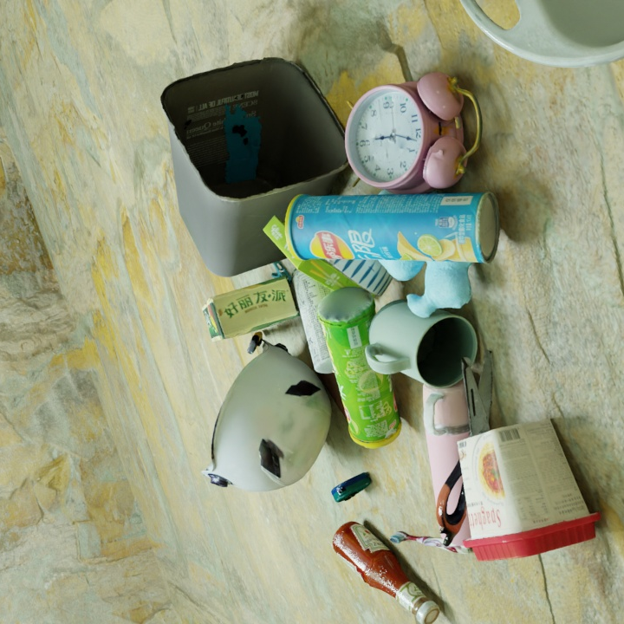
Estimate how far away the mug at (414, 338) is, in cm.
89.4
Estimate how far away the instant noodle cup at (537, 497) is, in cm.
81.2
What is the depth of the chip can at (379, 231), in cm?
81.1
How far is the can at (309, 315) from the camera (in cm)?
107.9
